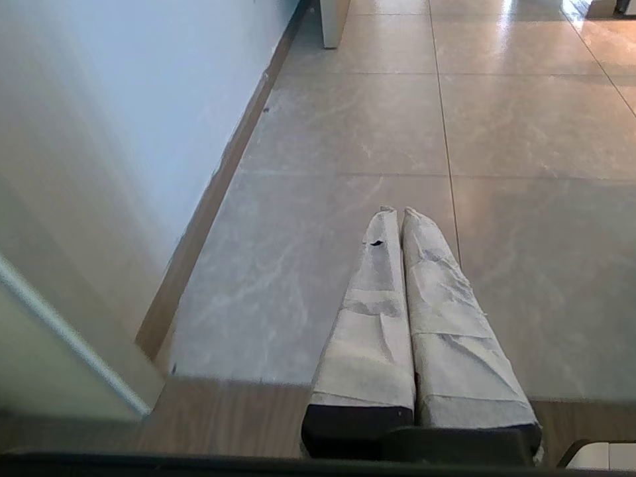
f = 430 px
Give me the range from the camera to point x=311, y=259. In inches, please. 38.9in
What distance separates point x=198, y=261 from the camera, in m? 1.016m
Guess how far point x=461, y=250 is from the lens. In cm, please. 95.8cm
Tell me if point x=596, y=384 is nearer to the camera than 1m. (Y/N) Y
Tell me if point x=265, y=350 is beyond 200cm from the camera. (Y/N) N
